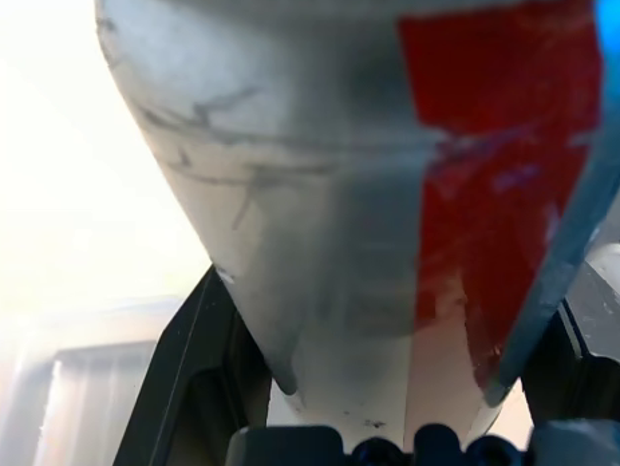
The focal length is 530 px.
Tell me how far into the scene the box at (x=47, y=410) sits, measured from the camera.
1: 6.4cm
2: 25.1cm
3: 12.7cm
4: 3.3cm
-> 2
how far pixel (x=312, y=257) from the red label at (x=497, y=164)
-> 2.3cm
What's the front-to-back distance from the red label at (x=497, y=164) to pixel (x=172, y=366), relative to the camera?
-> 3.2cm
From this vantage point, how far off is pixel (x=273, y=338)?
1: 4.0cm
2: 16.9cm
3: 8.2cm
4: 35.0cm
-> 3
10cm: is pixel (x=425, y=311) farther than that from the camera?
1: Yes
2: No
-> 2
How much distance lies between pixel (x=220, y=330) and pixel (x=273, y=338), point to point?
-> 1.1cm
